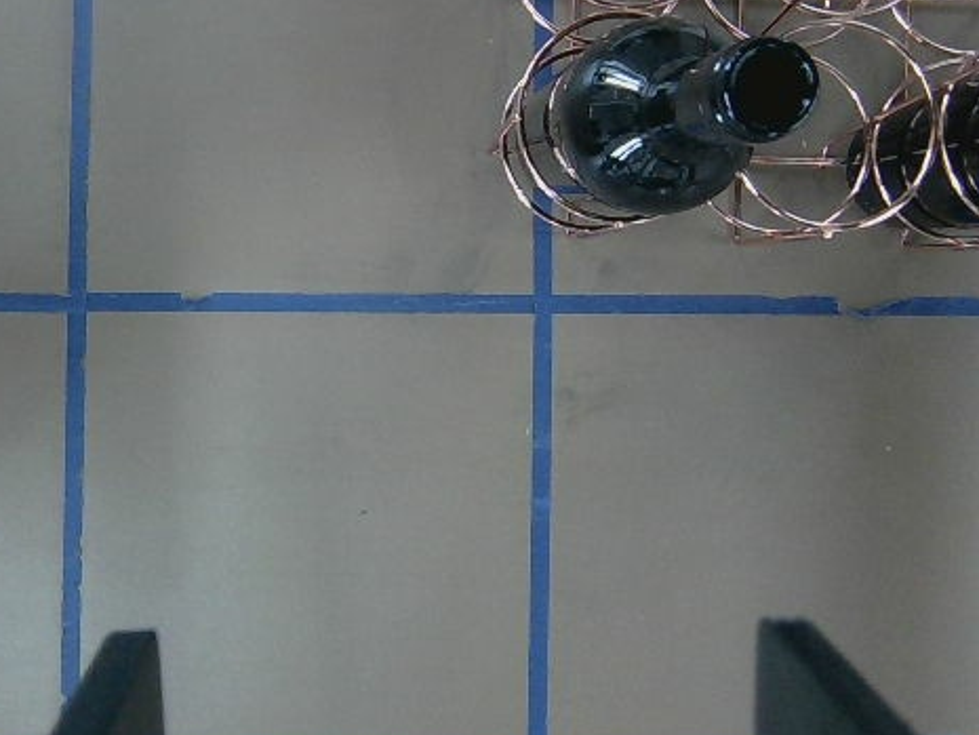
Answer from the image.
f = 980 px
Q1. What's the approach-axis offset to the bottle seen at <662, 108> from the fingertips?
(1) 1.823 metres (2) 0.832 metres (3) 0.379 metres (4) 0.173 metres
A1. 4

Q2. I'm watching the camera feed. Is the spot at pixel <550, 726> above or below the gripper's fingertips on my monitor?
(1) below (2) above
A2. 1

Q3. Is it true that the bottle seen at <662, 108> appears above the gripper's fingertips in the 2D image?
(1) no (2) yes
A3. 2

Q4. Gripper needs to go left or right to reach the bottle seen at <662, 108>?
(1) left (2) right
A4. 2

